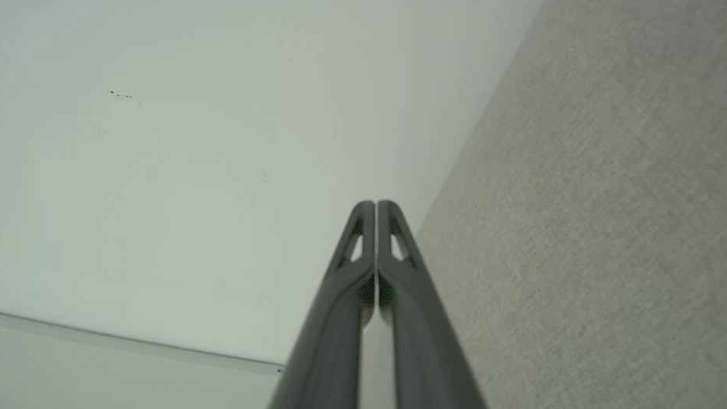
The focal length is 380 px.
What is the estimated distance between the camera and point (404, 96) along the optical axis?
585mm

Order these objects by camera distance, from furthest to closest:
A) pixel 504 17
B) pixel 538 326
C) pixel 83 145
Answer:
pixel 83 145 > pixel 504 17 > pixel 538 326

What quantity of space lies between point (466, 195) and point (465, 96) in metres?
0.268

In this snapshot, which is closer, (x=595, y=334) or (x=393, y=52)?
(x=595, y=334)

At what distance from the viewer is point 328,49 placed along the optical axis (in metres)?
0.549

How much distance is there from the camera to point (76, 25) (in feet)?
1.750

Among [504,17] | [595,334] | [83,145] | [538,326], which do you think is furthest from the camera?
[83,145]

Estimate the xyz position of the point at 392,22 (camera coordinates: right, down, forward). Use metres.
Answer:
(0.040, -0.258, 0.523)

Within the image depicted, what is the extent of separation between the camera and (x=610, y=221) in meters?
0.186

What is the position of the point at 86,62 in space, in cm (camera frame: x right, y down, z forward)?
(-42.2, -21.7, 56.4)

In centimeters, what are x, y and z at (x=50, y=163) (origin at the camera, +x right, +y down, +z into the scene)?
(-54.7, -7.2, 65.4)

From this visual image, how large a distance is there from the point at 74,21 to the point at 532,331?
0.692 metres

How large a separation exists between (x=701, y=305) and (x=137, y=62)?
687 mm

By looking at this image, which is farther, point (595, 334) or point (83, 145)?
point (83, 145)

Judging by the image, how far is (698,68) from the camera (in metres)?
0.157

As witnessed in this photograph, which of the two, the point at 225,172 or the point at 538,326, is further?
the point at 225,172

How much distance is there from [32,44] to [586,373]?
769mm

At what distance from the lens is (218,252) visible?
2.515ft

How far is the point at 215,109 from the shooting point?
0.607m

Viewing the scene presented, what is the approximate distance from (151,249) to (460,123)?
0.641 m

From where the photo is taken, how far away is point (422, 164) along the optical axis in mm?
654

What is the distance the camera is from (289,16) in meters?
0.525

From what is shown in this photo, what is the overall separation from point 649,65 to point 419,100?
0.419 m
